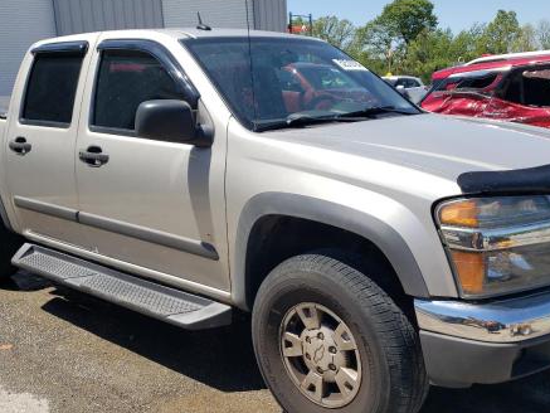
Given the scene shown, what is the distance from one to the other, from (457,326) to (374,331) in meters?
0.34

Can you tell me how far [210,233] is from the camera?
3377 mm

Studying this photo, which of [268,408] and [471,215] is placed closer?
[471,215]

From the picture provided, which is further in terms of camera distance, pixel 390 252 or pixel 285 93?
pixel 285 93

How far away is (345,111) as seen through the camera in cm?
375

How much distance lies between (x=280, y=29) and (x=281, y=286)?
17.5 meters

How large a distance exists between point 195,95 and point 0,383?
6.34ft

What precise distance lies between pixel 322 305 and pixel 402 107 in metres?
1.67

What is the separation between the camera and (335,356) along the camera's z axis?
289cm

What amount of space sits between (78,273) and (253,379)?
1.32 metres

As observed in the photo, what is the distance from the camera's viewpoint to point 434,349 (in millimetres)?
2547

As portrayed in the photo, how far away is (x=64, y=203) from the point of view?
4317 millimetres

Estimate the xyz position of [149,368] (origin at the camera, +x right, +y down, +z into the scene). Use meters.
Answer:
(-0.73, 0.94, 3.89)

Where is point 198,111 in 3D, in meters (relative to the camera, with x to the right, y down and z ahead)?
(-0.39, -0.48, 3.43)

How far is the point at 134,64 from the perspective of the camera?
3933 millimetres

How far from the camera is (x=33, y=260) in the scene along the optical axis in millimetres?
4562

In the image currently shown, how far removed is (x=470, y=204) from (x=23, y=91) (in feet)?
11.4

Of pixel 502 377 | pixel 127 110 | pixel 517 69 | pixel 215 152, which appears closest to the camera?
pixel 502 377

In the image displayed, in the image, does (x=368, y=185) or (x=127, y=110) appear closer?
(x=368, y=185)

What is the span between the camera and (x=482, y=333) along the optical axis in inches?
96.7

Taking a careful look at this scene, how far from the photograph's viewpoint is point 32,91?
4.69m

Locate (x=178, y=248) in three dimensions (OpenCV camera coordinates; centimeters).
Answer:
(-52, 22, 358)

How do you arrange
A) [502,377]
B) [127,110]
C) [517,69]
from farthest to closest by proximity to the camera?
[517,69] > [127,110] > [502,377]
